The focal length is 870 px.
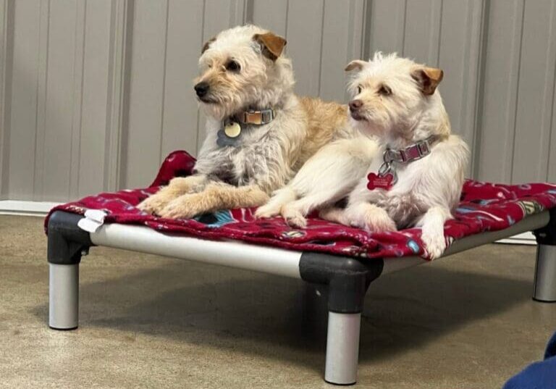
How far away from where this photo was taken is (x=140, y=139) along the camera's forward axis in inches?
189

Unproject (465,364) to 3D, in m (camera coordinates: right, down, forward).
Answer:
(0.56, 0.51, 2.59)

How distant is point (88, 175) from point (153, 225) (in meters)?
2.40

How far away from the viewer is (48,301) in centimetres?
307

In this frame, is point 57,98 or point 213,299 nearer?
point 213,299

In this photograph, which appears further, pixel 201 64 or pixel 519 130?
pixel 519 130

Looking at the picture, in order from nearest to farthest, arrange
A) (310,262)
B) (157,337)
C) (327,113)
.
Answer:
(310,262)
(157,337)
(327,113)

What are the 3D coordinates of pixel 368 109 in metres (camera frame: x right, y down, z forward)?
(0.27, -0.25, 2.60)

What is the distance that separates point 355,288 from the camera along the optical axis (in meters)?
2.27

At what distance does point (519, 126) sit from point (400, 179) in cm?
216

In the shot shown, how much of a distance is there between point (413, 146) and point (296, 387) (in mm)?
842

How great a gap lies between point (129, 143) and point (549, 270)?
2417 millimetres

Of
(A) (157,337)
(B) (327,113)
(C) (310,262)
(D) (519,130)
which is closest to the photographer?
(C) (310,262)

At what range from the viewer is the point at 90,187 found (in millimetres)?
4855

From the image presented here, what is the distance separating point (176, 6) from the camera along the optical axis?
4684 mm

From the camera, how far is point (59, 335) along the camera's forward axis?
268 cm

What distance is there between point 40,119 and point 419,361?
2.97 meters

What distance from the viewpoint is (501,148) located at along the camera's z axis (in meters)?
4.66

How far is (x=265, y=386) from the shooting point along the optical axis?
7.64ft

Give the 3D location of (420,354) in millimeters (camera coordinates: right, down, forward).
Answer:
(441, 493, 2668)

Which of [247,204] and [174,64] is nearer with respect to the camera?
[247,204]

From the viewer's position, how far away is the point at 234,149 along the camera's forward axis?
307 centimetres

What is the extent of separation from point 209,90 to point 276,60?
299mm
